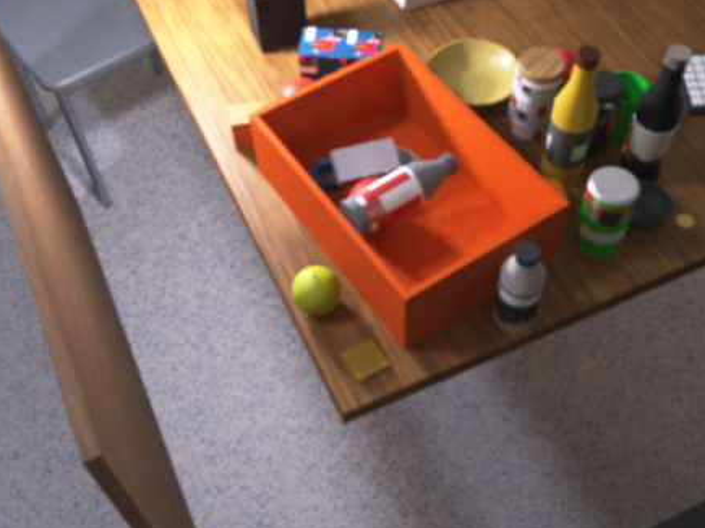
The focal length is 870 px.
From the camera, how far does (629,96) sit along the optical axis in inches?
52.73

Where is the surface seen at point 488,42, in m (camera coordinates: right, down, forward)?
(0.223, -0.363, 1.427)

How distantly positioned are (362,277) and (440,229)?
16.9cm

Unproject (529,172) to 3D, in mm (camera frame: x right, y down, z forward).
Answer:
(234, -121, 1148)

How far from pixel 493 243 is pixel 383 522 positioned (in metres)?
1.009

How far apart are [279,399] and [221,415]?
5.58 inches

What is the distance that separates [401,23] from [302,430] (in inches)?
38.45

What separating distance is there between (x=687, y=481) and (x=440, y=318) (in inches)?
43.03

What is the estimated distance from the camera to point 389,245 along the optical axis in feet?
4.042

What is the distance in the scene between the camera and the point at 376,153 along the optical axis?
126.4 cm

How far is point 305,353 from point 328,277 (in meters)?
1.031

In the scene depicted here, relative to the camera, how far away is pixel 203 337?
2.183 m

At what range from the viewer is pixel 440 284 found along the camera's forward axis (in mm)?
1062

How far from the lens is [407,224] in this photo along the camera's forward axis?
1.253 meters

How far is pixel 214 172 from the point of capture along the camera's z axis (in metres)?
2.502

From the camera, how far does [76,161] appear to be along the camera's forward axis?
2.547 m

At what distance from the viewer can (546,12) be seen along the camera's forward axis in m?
1.517

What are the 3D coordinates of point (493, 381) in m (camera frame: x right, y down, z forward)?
(0.340, 0.283, 2.081)
